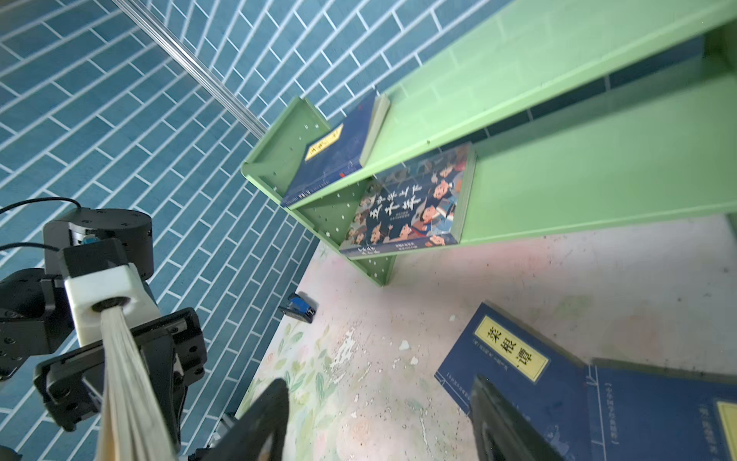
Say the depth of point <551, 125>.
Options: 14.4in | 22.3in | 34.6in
14.4in
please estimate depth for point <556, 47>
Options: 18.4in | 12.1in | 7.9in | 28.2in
7.9in
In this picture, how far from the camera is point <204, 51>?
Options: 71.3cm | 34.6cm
71.3cm
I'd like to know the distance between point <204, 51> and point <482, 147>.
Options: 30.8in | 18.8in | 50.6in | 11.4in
30.8in
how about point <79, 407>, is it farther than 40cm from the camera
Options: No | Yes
No
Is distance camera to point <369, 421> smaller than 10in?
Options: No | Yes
No
